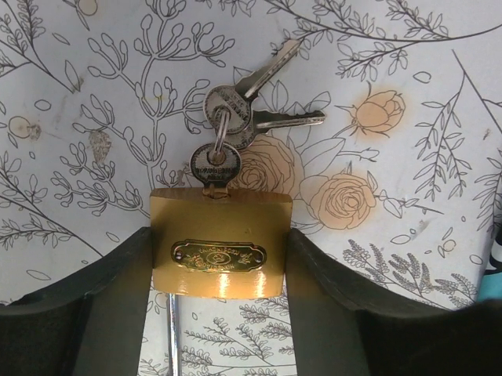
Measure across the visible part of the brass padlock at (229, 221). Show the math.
Physical size ≈ 5.6 cm
Edge pixels: (150, 221), (289, 221)
Size in the image = 289 − 150 = 139 px
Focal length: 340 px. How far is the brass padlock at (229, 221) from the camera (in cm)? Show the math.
Depth = focal length × physical size / size in the image = 340 × 5.6 / 139 = 13.7 cm
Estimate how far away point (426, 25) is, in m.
0.123
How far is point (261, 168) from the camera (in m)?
0.142
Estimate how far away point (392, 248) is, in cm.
15.6
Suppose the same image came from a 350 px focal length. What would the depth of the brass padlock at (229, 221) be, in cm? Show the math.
Depth = focal length × physical size / size in the image = 350 × 5.6 / 139 = 14.1 cm
